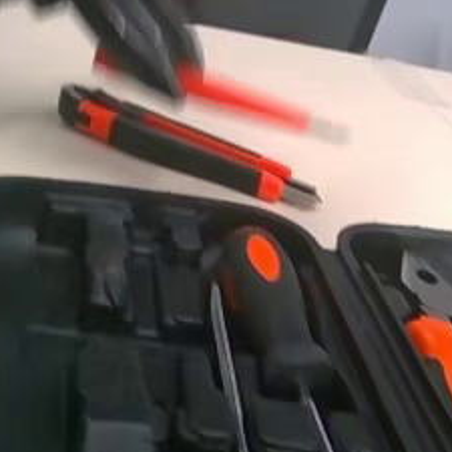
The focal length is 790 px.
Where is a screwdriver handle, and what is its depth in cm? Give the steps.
Position in the image: (258, 282)
Opposite edges: (241, 323), (303, 299)
Size in pixels = sqrt((303 - 241)^2 + (323 - 299)^2) = 66 px
True size ≈ 2.4 cm
Distance from the camera = focal length * true size / size in pixels = 790 * 2.4 / 66 = 28.7 cm
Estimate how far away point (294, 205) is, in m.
0.432
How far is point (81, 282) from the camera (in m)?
0.291
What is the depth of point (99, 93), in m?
0.456
